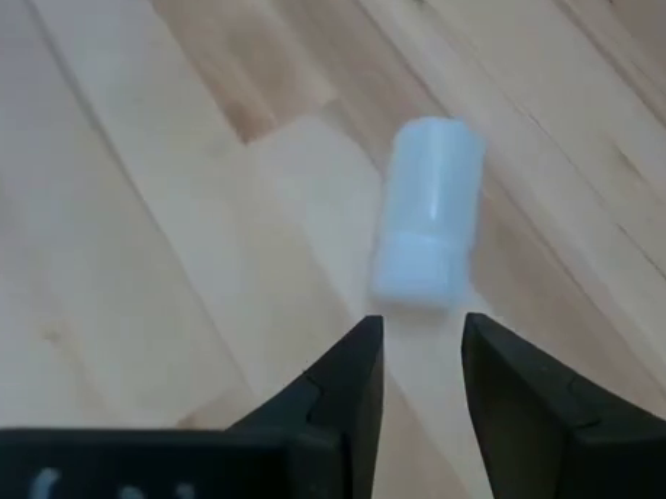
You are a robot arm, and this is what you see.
**Question:** What's the range from the camera to the spot at pixel [404, 441]? Reply in plain English.
**Answer:** About 6.3 in.

**Question:** In three-dimensional space, how far apart are the spot at pixel [512, 372] and the spot at pixel [50, 396]? Reply in plain English.
**Answer:** Roughly 6.4 in in a straight line.

**Question:** Give the depth of the spot at pixel [50, 396] relative to the camera. Reply in plain English.
**Answer:** 6.7 in.

**Question:** Tell me how far it is between the spot at pixel [620, 286] and the spot at pixel [267, 170]. Reply in plain English.
**Answer:** I'd say 5.7 in.

**Question:** Between the spot at pixel [652, 277] and the spot at pixel [404, 441], how far is it? Reply in plain English.
**Answer:** The distance is about 4.5 in.

